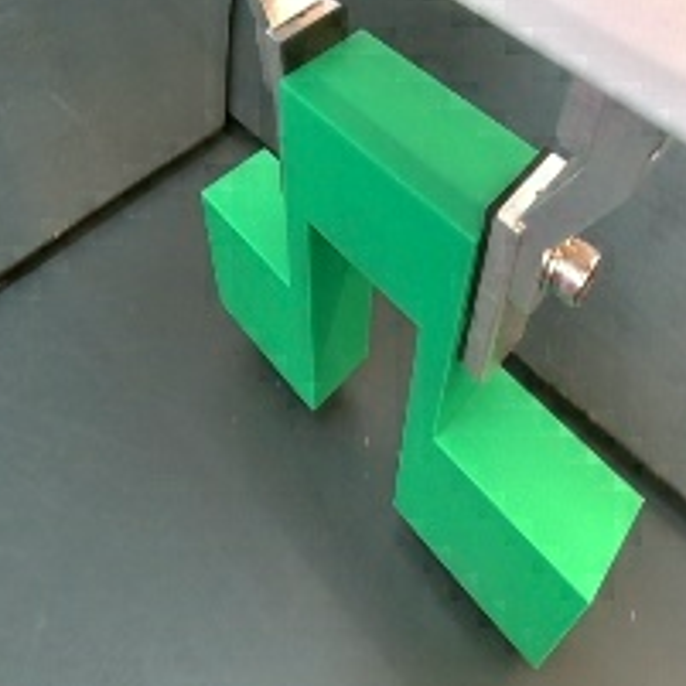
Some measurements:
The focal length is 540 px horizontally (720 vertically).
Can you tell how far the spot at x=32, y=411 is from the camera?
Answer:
22.5 cm
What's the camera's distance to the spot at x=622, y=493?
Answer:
15.1 cm
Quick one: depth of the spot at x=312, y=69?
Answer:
14.6 cm
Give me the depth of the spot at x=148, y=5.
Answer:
29.5 cm
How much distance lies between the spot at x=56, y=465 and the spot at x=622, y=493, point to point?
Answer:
20.4 cm
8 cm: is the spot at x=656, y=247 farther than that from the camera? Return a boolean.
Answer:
True
